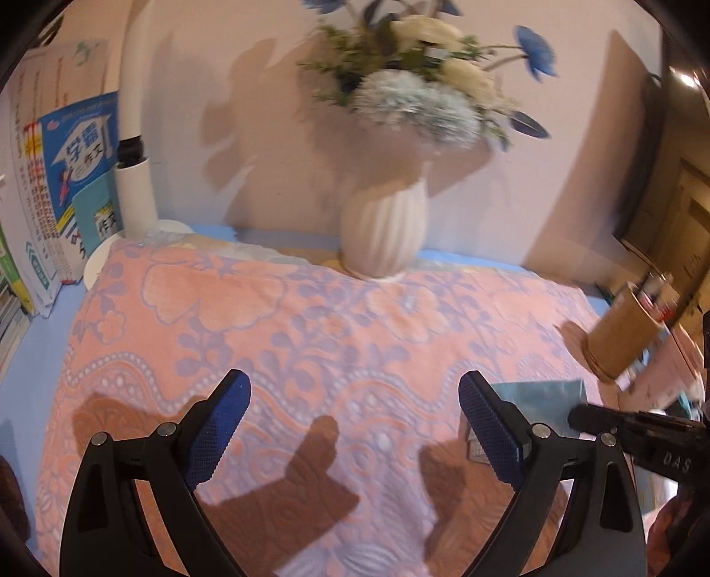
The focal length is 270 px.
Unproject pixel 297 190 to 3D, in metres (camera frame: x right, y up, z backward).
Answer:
(-0.070, 0.135, -0.327)

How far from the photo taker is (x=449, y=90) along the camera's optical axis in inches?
6.42

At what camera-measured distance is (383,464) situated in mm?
157

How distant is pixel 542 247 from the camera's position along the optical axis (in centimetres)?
41.6

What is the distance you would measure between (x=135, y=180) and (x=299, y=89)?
0.696 feet

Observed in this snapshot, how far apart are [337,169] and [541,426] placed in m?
0.328

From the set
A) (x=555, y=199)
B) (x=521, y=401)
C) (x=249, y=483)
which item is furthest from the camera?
(x=555, y=199)

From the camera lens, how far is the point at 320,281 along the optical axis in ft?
0.897

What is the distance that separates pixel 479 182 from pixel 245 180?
318 mm

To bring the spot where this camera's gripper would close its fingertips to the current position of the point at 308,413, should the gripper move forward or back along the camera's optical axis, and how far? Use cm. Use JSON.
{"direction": "forward", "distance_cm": 4.5}

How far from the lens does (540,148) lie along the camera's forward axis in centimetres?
28.8

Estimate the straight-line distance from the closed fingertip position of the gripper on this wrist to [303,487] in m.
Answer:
0.088

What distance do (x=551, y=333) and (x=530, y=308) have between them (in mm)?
49

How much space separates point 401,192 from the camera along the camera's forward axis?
9.33 inches

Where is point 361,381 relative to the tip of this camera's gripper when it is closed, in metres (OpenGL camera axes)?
(0.008, -0.032, -0.073)

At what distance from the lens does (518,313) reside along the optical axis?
1.023 feet

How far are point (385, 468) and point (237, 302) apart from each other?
0.182 meters

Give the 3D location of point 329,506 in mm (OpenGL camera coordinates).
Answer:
(-14, -128, -129)

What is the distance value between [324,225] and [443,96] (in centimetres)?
23.7

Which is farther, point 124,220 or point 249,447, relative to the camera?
point 124,220

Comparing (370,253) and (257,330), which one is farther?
(370,253)

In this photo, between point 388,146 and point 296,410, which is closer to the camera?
point 296,410

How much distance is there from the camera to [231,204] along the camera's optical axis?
326mm

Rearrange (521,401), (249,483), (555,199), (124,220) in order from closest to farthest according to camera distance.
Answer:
1. (249,483)
2. (521,401)
3. (124,220)
4. (555,199)

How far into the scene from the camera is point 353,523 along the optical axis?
0.123m

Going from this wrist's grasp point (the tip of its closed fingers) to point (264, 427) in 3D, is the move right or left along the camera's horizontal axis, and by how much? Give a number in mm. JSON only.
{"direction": "left", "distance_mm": 58}

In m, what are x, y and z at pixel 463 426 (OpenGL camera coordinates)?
(0.089, -0.104, -0.187)
